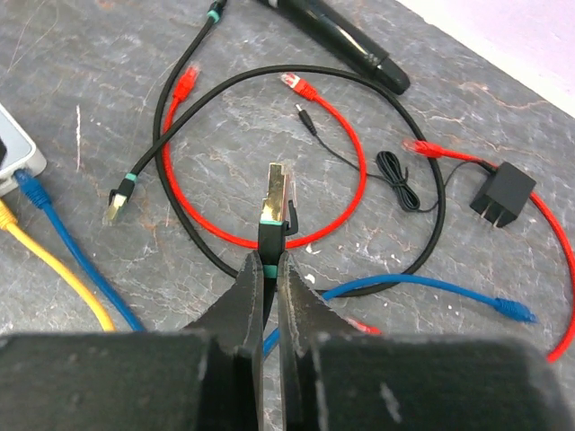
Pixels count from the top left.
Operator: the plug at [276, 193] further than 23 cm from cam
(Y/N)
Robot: N
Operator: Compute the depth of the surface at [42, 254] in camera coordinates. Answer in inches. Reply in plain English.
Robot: The surface at [42, 254] is at a depth of 11 in.
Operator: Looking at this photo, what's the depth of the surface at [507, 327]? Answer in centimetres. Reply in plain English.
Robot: From where the picture was taken, the surface at [507, 327] is about 32 cm away.
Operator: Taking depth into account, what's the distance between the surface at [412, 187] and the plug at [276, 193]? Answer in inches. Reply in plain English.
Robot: The 3D distance between the surface at [412, 187] and the plug at [276, 193] comes to 10 in.
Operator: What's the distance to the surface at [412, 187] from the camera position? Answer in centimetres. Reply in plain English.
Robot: In this image, the depth of the surface at [412, 187] is roughly 36 cm.
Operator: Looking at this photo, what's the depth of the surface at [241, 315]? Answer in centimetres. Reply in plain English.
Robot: The surface at [241, 315] has a depth from the camera of 9 cm.
